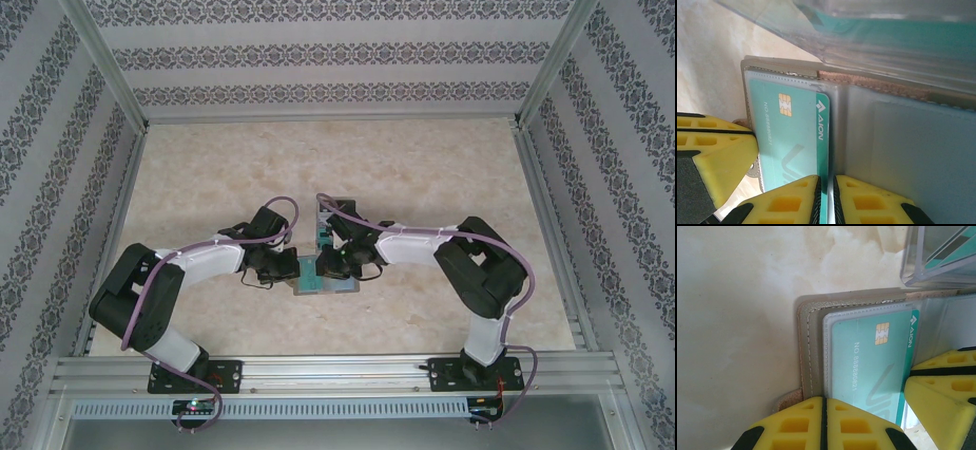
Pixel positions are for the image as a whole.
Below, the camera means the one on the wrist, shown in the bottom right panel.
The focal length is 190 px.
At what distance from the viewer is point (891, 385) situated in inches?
4.35

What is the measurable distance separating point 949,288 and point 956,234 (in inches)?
1.35

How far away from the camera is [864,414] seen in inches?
2.88

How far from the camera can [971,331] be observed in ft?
0.446

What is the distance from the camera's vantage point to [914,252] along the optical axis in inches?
3.79

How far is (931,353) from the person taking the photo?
12.3 cm

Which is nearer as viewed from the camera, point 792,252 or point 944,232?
point 792,252

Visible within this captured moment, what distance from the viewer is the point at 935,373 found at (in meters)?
0.111

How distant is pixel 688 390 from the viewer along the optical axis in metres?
0.067

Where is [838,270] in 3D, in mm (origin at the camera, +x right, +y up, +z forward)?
(5, 29, 80)

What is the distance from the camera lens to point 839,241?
0.076 metres

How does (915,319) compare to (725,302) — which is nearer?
(725,302)

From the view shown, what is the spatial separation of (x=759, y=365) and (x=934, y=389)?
0.276 feet

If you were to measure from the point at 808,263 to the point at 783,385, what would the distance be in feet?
0.177

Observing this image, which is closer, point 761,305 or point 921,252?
point 761,305

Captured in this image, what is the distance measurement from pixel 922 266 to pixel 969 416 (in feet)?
0.241

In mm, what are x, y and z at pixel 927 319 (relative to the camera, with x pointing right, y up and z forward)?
(60, 11, 111)
